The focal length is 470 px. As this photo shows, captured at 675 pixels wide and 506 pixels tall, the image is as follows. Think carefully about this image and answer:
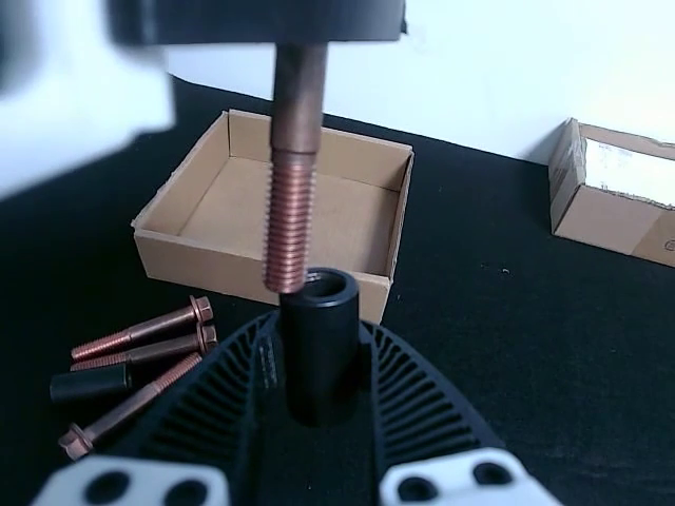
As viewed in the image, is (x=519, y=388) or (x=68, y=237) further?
(x=68, y=237)

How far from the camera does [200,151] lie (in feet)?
1.14

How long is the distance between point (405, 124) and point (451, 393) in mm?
407

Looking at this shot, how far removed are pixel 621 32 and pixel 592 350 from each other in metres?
0.25

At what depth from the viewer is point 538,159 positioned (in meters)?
0.46

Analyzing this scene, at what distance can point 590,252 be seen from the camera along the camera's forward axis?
0.38 metres

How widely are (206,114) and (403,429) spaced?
0.43 meters

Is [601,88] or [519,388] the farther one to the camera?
[601,88]

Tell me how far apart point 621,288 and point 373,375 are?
31.5cm

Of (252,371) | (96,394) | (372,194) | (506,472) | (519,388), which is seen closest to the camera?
(506,472)

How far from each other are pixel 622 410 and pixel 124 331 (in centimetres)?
28.7

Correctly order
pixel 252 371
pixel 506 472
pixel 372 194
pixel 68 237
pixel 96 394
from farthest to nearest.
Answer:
pixel 372 194 → pixel 68 237 → pixel 96 394 → pixel 252 371 → pixel 506 472

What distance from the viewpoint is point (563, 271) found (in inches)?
14.13

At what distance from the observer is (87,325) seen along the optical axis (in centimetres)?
27.4

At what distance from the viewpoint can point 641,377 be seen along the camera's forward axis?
29.6 cm

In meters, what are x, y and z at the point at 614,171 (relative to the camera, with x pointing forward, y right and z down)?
(0.395, 0.219, -0.068)

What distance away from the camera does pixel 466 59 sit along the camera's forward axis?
417 mm

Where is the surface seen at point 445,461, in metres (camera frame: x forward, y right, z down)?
(0.079, 0.016, 0.034)

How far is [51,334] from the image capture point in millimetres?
266

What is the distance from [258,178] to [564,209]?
244mm

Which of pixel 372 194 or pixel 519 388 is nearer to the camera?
pixel 519 388

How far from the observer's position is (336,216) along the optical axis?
0.37 m

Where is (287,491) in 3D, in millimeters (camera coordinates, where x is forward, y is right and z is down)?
(223, -29, 111)
